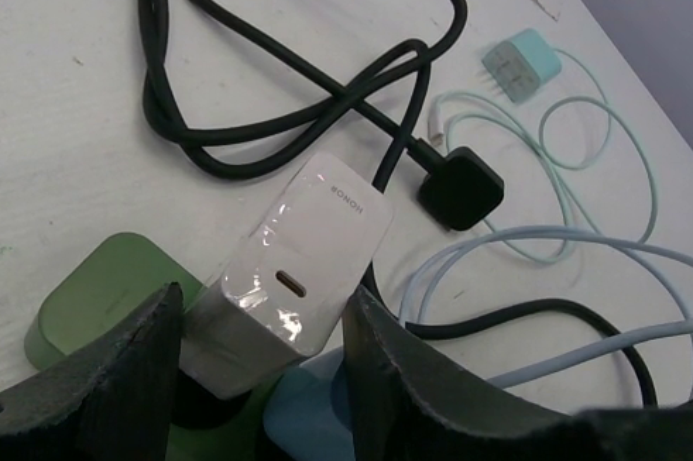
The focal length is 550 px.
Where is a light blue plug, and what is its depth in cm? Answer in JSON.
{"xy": [522, 61], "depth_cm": 37.9}
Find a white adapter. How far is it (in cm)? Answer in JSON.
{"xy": [268, 315], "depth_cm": 12.1}
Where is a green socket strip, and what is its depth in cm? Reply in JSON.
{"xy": [127, 268], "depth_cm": 17.3}
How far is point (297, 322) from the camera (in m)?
0.123
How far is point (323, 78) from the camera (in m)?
0.274
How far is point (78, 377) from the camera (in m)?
0.086
